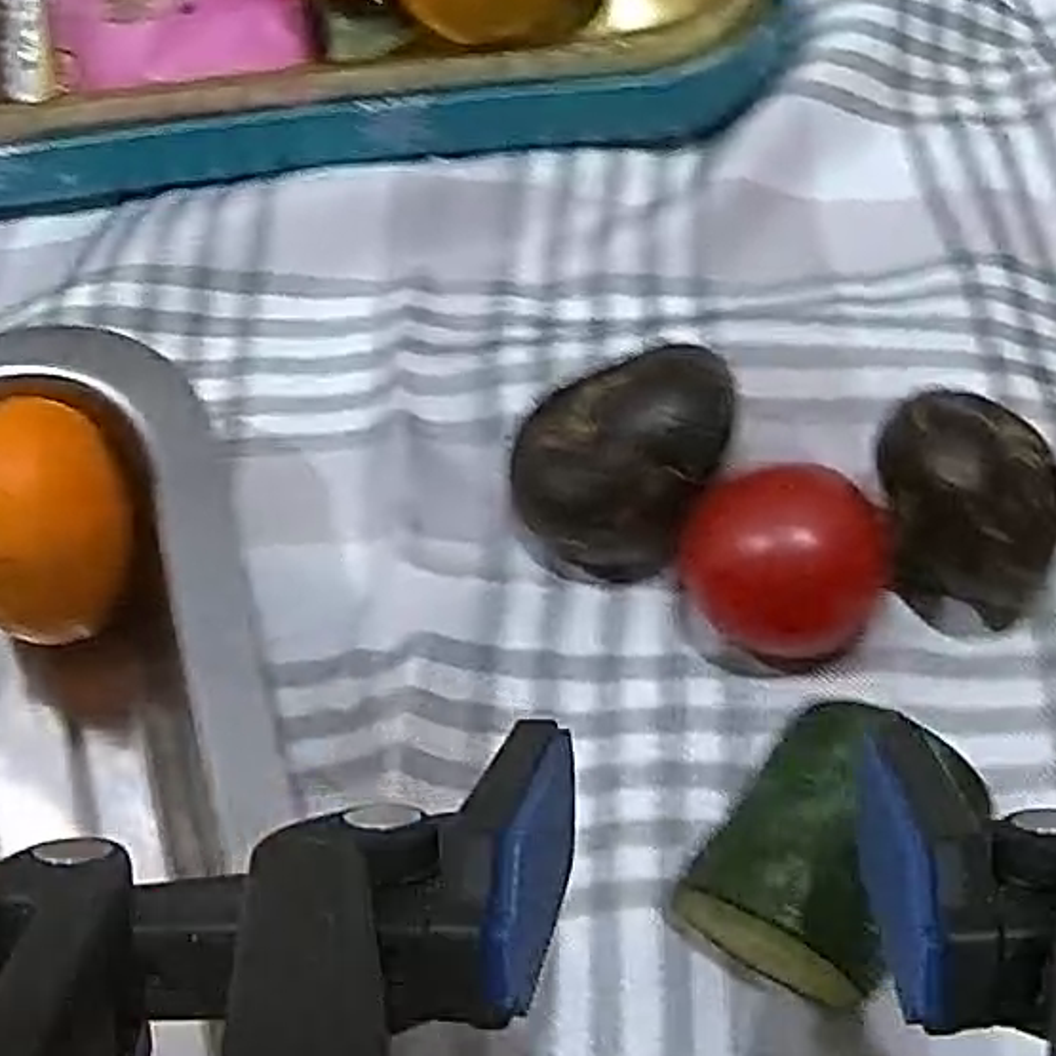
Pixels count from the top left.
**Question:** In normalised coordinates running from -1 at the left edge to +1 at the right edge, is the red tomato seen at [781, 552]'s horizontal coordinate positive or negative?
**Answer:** positive

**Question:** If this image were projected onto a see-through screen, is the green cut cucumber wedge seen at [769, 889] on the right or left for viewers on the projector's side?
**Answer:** right

